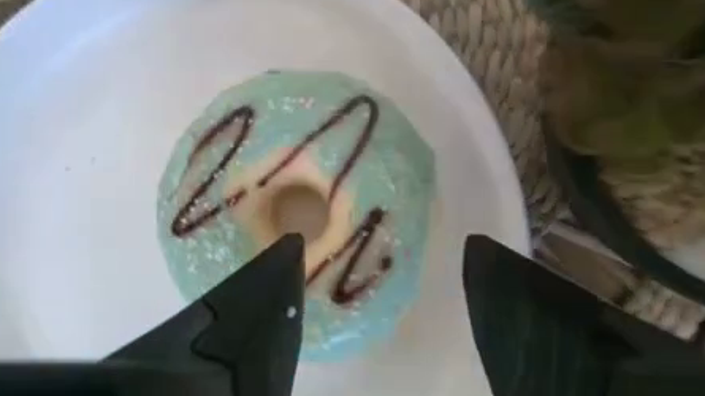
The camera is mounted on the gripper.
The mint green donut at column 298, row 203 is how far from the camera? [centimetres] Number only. 14.6
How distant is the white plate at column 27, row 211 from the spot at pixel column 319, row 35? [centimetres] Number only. 12.1
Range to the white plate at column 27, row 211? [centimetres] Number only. 18.1
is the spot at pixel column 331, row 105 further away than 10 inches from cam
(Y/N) N
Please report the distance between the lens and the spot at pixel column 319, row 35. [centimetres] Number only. 17.3
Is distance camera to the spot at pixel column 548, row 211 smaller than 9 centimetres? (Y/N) N
